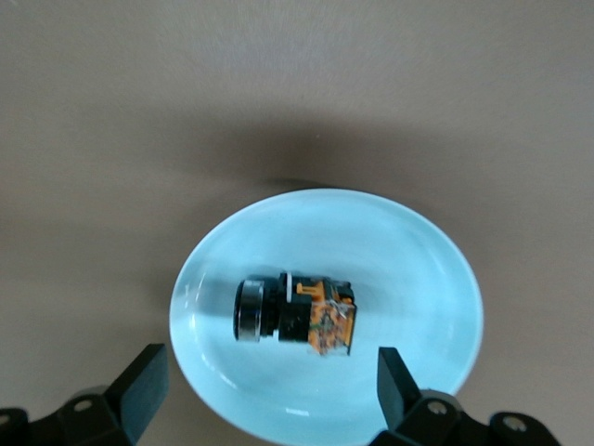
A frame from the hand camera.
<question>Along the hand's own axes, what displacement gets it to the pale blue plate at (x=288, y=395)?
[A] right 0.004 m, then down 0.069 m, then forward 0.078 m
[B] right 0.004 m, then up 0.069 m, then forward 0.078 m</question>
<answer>A</answer>
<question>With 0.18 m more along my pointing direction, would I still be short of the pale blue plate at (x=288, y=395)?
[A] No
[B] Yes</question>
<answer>A</answer>
